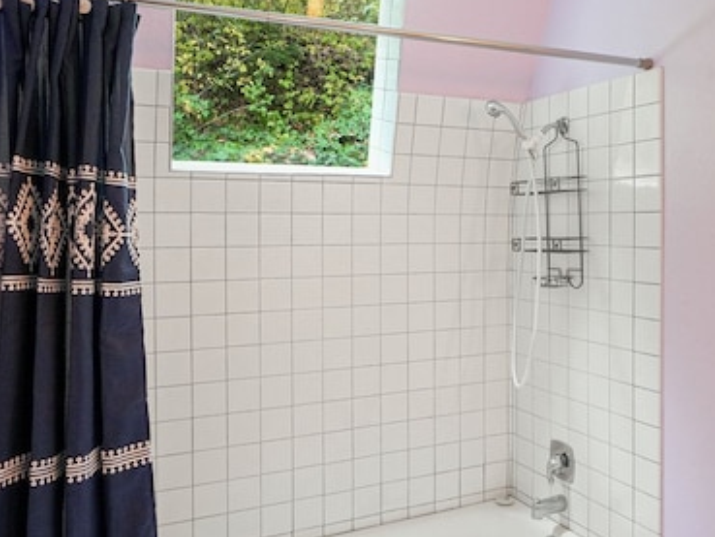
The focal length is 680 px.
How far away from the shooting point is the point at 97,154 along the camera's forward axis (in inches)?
60.6

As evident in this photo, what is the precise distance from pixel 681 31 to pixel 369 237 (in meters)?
1.34

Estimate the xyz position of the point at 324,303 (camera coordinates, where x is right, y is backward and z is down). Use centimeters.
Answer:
(-12, -267, 13)

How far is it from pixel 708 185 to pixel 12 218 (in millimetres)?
1804

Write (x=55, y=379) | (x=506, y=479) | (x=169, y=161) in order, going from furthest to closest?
(x=506, y=479) → (x=169, y=161) → (x=55, y=379)

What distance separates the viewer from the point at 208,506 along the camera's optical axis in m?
2.56

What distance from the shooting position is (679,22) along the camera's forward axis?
6.63 ft

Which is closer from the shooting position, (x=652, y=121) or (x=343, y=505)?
(x=652, y=121)

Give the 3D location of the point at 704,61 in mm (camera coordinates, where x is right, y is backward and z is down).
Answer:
(1047, -1929, -627)

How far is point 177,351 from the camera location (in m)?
2.48

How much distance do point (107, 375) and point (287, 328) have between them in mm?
1125

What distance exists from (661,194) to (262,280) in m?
1.43

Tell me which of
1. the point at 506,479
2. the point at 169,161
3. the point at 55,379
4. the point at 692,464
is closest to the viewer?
the point at 55,379

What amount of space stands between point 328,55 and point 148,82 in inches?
26.7

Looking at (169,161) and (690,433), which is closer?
(690,433)

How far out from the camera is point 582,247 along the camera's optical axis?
97.1 inches

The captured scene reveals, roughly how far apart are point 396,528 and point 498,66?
6.29ft

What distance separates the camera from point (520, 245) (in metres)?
2.85

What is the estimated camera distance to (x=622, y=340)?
7.50 feet

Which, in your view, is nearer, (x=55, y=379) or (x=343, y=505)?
(x=55, y=379)

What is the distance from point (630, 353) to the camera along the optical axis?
2.25 meters

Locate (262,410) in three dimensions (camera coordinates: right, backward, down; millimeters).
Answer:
(-339, -2609, 518)

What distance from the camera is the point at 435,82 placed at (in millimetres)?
2701
